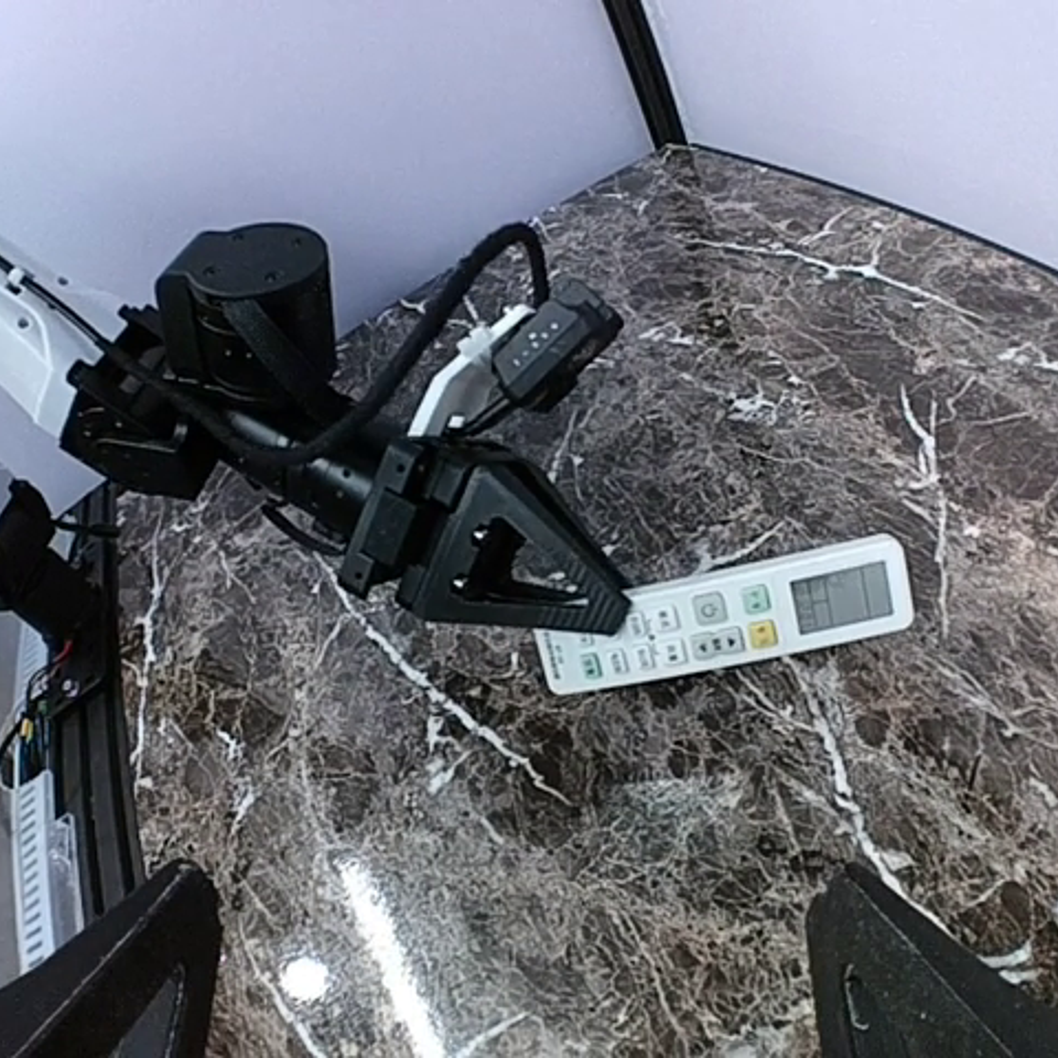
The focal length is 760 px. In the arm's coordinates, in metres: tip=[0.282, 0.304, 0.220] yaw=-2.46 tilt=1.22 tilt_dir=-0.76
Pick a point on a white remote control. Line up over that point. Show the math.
White remote control: pixel (840, 594)
Going straight down, the gripper lands at: (715, 1024)
Error right in the picture ≈ 0.078 m
Error up in the picture ≈ 0.144 m
Picture right, in the arm's axes = (cos(yaw), sin(yaw)) = (cos(-2.46), sin(-2.46)) = (-0.777, -0.630)
Picture up, in the arm's axes = (-sin(yaw), cos(yaw)) = (0.630, -0.777)
Move = error right × picture right + error up × picture up = 0.078 × (-0.777, -0.630) + 0.144 × (0.630, -0.777) = (0.030, -0.161) m
New position = tip + move = (0.282, 0.304) + (0.030, -0.161) = (0.312, 0.143) m
Length of the move = √(0.030² + (-0.161)²) = 0.164 m
Lined up before the move (within 0.02 m)? 0.164 ≥ 0.02, so no
